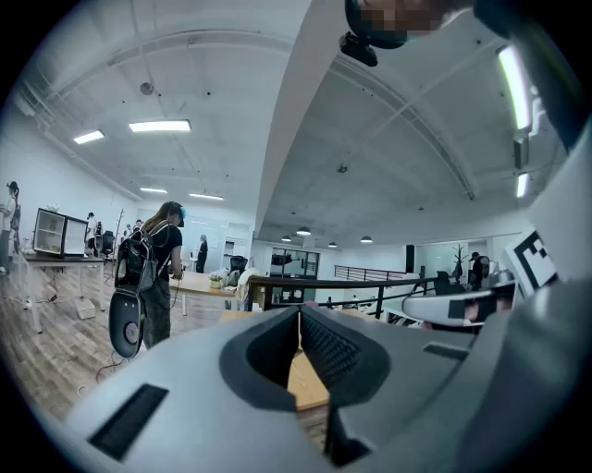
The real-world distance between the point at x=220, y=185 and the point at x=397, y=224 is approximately 267.5 in.
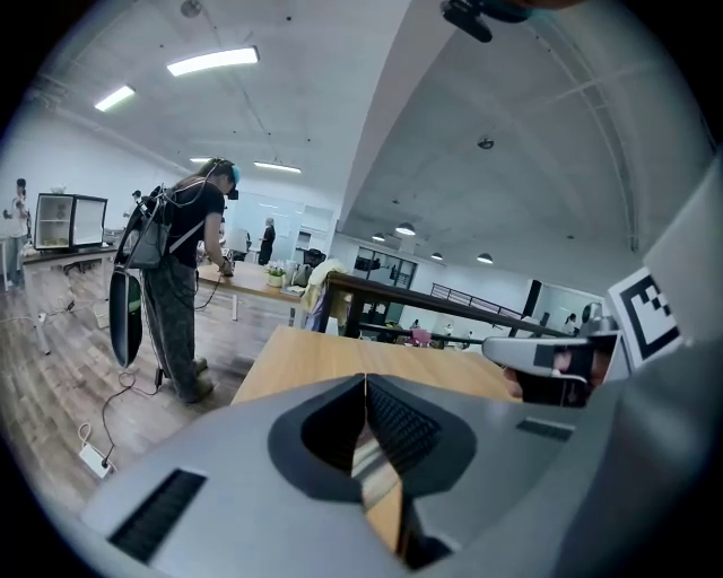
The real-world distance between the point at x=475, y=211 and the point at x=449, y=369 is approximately 188.7 in.
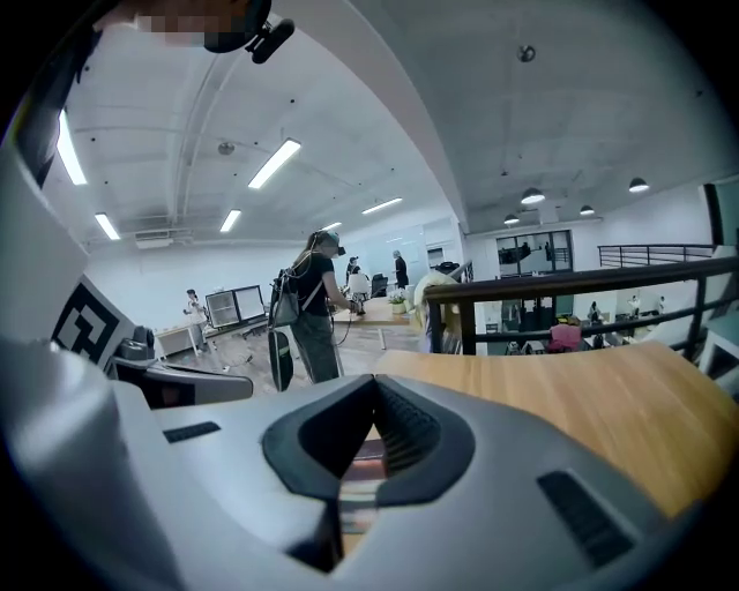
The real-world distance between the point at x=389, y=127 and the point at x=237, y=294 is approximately 142.6 in.
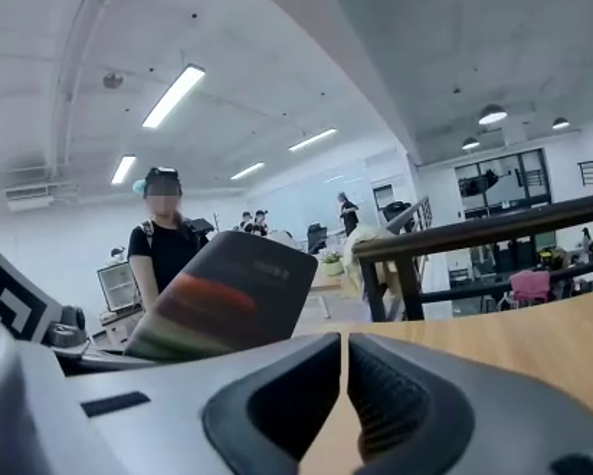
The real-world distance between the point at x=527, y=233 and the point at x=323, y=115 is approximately 201.2 in.
